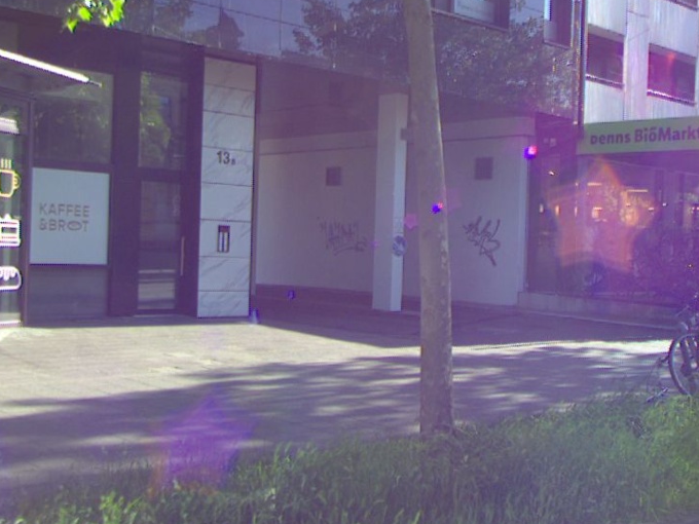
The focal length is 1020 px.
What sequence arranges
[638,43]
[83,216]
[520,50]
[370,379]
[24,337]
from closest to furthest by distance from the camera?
[370,379], [24,337], [83,216], [520,50], [638,43]

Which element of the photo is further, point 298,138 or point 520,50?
point 298,138

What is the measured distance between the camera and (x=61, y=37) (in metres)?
15.2

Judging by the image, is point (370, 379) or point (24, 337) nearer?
point (370, 379)

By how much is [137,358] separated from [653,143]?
44.2 feet

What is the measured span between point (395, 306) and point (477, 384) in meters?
9.41

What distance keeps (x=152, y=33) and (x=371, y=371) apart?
263 inches

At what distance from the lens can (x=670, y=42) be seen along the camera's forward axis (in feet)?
99.4

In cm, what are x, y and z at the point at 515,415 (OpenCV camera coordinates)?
(135, 121, 840)

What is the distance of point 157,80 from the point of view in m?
17.1

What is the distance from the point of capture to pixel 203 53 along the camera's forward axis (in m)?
16.8

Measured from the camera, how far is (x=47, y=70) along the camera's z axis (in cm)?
1354

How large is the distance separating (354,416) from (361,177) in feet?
60.5

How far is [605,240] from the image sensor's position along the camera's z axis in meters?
21.6

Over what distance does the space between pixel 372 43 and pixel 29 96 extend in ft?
19.2

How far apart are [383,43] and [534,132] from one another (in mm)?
6310

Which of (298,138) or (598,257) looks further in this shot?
(298,138)

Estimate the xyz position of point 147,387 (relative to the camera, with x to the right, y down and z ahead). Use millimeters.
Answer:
(-1899, 1136, 9550)

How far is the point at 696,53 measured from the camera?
32641 millimetres

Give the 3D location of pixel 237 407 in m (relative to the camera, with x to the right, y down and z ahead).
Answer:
(-0.96, 1.20, 8.74)

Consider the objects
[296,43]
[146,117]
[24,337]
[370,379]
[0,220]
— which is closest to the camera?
[370,379]

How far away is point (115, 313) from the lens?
616 inches

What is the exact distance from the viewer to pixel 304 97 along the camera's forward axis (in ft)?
93.1
